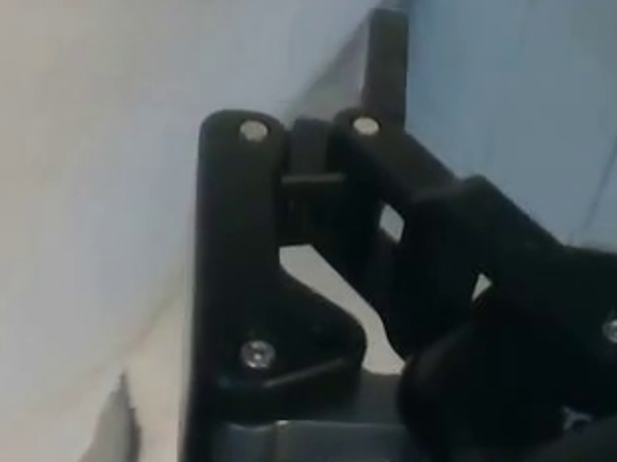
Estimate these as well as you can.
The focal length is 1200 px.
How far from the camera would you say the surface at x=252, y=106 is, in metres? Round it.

0.54 metres

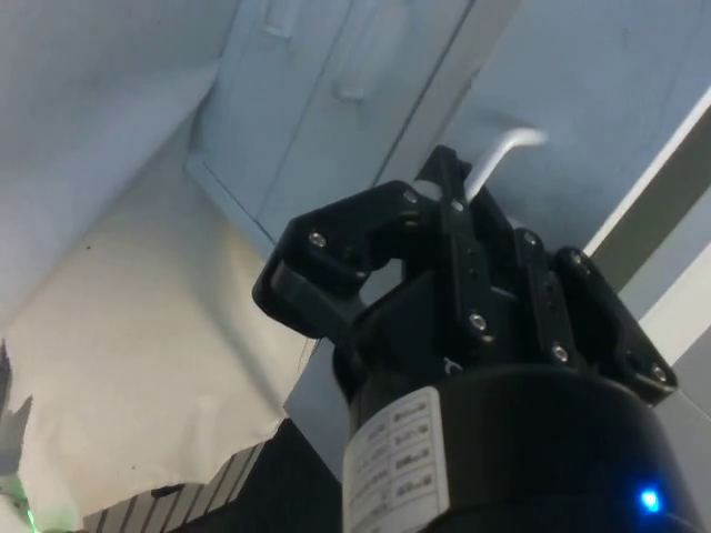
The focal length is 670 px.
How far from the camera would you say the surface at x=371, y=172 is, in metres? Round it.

0.41 metres

